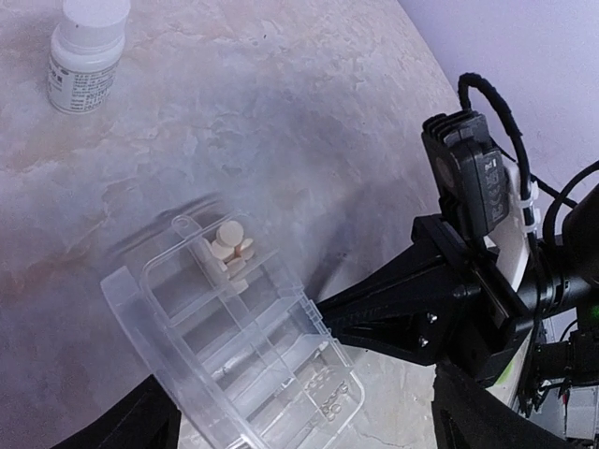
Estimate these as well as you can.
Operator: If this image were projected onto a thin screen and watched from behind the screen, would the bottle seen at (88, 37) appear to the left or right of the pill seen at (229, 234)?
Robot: right
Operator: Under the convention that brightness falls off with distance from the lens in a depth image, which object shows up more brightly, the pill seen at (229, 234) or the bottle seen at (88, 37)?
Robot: the bottle
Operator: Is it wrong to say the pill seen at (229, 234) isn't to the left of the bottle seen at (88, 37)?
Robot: no
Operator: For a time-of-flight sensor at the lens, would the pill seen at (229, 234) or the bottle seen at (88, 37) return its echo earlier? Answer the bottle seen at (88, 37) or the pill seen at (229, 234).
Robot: the bottle
